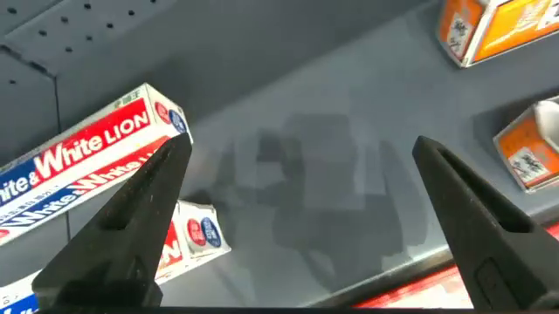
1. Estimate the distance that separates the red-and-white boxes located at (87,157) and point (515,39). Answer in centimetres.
About 27.3 centimetres.
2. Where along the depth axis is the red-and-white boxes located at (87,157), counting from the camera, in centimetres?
About 18.7 centimetres.
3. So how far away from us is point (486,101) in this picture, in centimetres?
About 17.1 centimetres.
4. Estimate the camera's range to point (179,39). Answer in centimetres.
About 25.9 centimetres.
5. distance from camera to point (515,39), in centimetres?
About 16.4 centimetres.
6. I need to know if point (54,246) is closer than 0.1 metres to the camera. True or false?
False.
